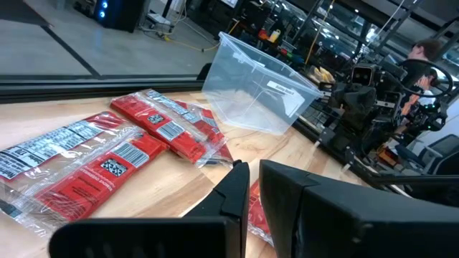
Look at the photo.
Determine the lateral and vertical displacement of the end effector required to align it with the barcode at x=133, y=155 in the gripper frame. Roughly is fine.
Go 0.13 m left and 0.07 m down.
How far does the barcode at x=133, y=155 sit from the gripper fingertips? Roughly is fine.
0.22 m away.
